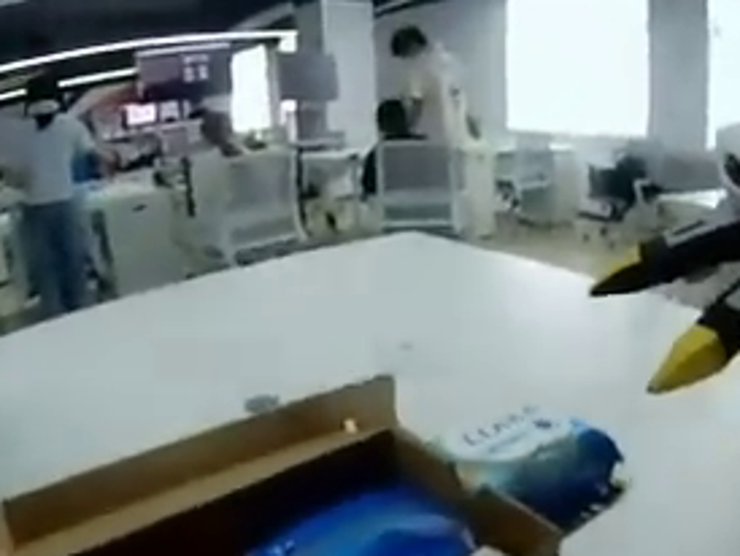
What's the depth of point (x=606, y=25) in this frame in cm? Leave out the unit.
485

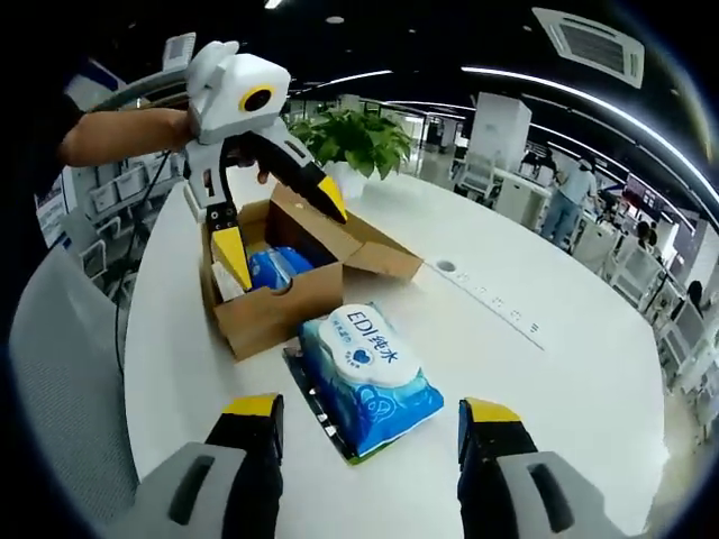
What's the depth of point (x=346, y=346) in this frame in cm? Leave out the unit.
21

